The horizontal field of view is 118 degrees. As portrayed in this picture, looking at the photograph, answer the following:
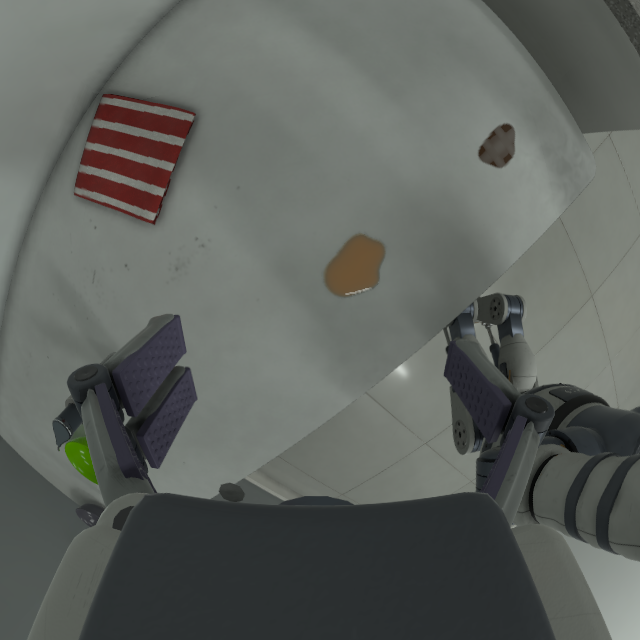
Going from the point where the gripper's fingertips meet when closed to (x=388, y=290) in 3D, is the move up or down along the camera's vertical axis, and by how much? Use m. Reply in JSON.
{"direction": "up", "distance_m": 0.056}

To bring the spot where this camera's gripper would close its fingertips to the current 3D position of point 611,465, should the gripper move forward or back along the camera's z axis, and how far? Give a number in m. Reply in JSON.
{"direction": "forward", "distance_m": 0.021}

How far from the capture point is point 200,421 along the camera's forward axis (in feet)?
1.582

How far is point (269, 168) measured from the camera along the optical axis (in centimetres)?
33.6

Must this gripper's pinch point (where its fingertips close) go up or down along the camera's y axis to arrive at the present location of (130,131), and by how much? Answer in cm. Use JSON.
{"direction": "up", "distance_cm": 26.3}

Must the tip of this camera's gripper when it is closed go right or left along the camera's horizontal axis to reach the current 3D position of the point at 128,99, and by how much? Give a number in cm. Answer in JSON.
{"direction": "left", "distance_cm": 24.7}

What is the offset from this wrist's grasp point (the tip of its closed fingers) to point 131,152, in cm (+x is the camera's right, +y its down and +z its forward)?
(-24.3, -23.5, 17.9)

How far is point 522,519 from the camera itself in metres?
0.230

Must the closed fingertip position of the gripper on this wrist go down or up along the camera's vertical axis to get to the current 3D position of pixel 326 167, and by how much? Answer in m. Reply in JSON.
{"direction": "up", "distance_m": 0.198}

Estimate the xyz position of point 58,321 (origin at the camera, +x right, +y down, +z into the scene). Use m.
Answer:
(-0.457, 0.003, 0.409)

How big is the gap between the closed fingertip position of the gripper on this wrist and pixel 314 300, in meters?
0.273

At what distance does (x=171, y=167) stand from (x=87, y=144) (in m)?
0.152

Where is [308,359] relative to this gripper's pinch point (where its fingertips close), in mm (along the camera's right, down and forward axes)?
(-15, 37, 303)

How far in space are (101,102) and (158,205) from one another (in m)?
0.188

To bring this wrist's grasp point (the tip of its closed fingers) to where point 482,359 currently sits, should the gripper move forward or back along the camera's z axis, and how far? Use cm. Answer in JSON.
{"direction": "back", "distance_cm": 2.0}

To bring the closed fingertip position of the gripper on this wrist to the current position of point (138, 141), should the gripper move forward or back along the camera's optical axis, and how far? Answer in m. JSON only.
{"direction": "forward", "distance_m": 0.174}

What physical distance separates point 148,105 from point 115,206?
0.463 feet

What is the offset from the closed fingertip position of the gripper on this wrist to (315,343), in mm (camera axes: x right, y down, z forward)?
(-5, 14, 293)

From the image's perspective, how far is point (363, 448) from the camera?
59.23 inches

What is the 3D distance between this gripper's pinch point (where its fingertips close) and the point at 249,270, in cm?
28.0
